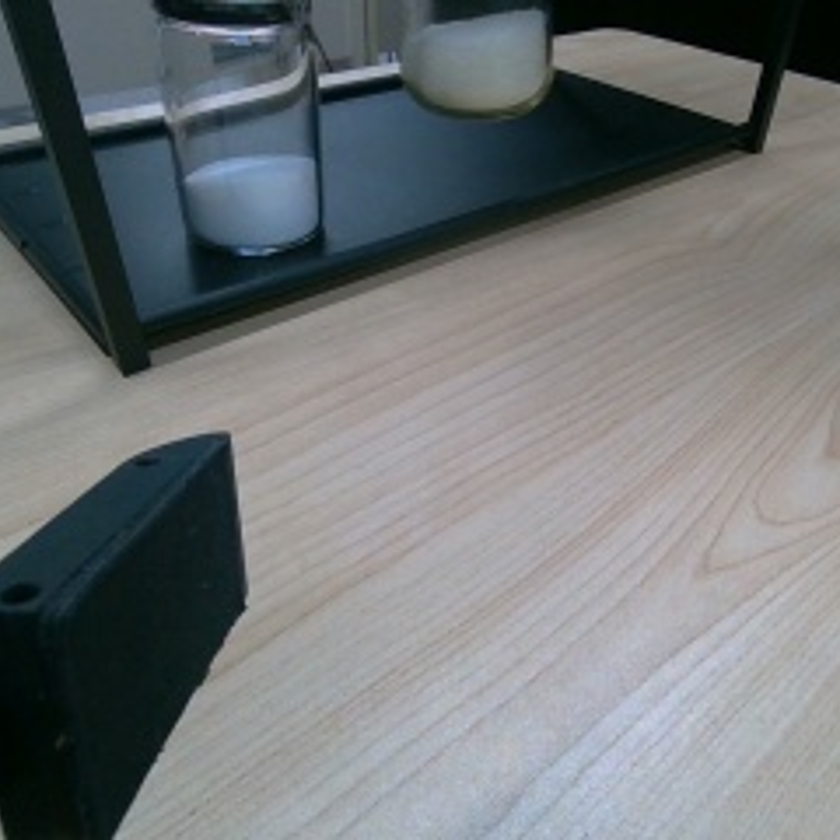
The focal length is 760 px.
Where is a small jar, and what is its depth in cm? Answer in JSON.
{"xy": [236, 54], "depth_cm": 27.2}
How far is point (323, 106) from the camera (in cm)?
47.4
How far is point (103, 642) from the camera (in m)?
0.07
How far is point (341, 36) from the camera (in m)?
1.69
